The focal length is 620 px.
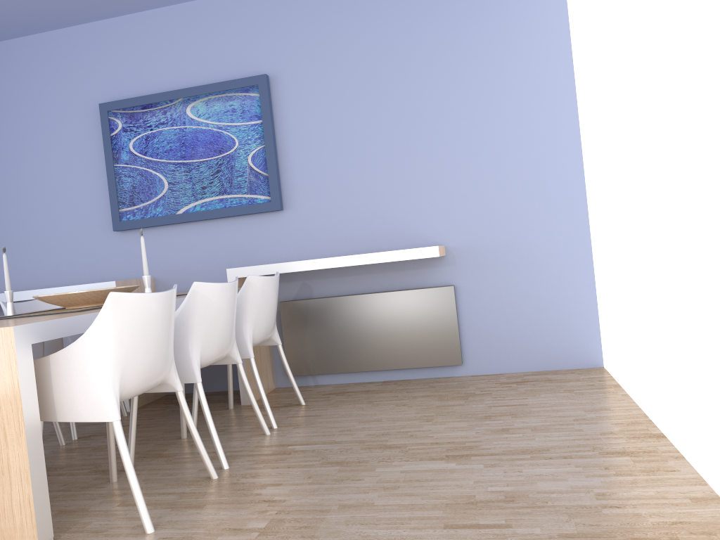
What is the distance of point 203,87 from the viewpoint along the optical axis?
4.21 metres

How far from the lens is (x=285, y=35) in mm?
4150

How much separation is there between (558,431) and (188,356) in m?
1.60

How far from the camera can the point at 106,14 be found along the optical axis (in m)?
4.34

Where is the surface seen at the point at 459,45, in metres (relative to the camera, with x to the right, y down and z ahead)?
(0.62, -1.41, 3.91)

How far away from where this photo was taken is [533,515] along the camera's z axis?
6.07 ft

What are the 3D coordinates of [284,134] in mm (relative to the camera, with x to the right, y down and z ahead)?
(-506, -907, 4178)

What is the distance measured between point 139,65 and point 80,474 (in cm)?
287

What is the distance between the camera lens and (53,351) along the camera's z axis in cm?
343

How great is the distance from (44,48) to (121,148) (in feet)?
3.28

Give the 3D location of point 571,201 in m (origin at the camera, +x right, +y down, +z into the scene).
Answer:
(1.29, -0.42, 3.81)

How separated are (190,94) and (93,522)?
2.93 meters

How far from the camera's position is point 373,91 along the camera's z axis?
4.04m

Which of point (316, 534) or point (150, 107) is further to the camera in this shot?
point (150, 107)

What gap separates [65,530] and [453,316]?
2462 mm

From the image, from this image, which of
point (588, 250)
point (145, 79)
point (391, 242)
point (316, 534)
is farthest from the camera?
point (145, 79)

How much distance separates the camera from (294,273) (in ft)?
13.8

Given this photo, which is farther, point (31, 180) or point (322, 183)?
point (31, 180)

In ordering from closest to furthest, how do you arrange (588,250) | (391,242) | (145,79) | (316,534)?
(316,534) → (588,250) → (391,242) → (145,79)

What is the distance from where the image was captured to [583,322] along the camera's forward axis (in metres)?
3.82

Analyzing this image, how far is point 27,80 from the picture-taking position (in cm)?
458

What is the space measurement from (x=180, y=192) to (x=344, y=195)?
1147 millimetres

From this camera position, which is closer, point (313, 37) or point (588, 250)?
point (588, 250)
